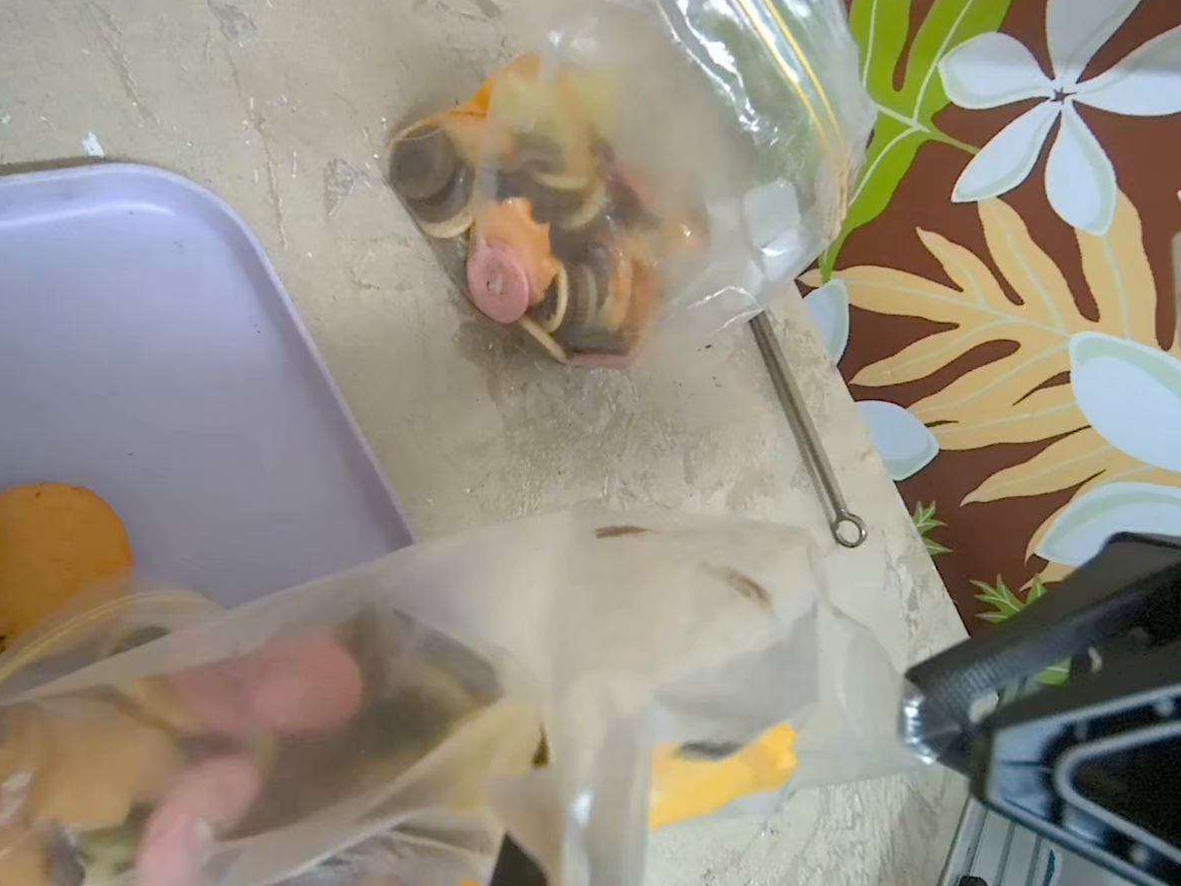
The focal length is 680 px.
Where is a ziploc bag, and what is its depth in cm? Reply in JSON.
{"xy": [640, 178], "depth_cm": 26.2}
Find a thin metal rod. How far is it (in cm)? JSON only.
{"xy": [847, 529], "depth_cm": 44.1}
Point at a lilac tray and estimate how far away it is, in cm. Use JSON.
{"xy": [66, 316], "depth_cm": 20.3}
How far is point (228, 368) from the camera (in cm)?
22.9
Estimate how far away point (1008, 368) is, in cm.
48.6
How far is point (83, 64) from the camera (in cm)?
23.2
